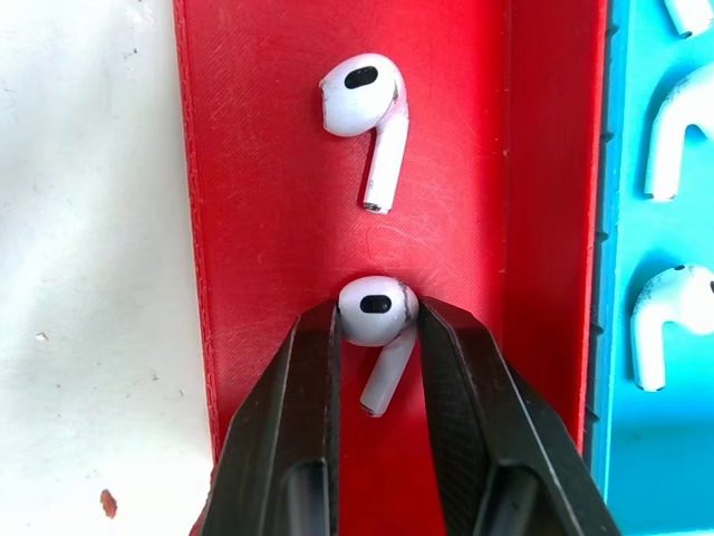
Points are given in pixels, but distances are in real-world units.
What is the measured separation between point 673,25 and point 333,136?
87mm

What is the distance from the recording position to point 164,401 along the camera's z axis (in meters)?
0.12

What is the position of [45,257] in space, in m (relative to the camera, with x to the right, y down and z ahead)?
(-0.076, -0.003, 0.108)

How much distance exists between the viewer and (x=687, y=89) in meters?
0.10

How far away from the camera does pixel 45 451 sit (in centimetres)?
11.4

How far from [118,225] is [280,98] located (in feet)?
0.17

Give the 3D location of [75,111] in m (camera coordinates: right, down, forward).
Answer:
(-0.066, -0.037, 0.103)

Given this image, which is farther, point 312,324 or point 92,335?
point 92,335

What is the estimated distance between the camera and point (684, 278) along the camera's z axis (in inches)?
4.35

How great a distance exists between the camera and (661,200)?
0.363ft

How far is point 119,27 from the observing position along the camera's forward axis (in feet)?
0.33

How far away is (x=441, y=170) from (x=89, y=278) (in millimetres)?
91

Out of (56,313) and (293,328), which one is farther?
(56,313)

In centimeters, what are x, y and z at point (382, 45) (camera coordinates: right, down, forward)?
(0.7, -5.0, 9.8)

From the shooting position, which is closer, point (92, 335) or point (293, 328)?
point (293, 328)

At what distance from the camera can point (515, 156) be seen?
102 mm

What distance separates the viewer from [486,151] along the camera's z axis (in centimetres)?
10.5

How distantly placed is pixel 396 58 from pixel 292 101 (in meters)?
0.03

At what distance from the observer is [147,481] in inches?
4.68

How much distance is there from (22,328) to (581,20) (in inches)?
5.58
